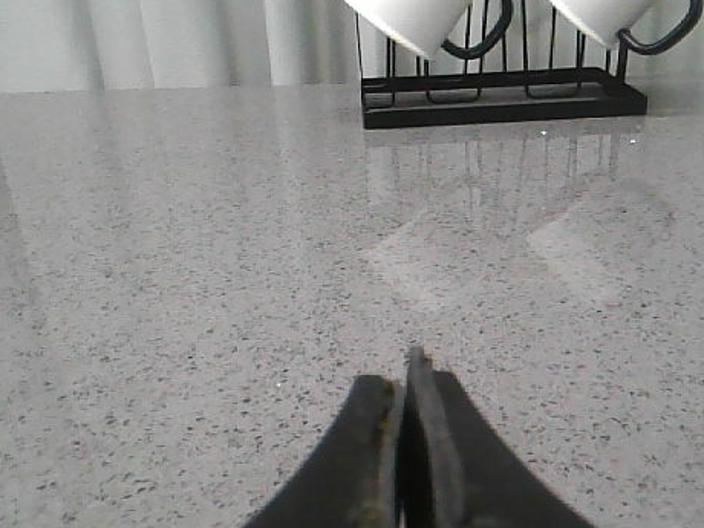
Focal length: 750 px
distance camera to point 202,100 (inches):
28.5
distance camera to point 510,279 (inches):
13.4
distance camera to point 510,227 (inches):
15.6
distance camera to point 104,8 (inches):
30.3
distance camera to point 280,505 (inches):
3.1
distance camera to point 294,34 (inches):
29.3
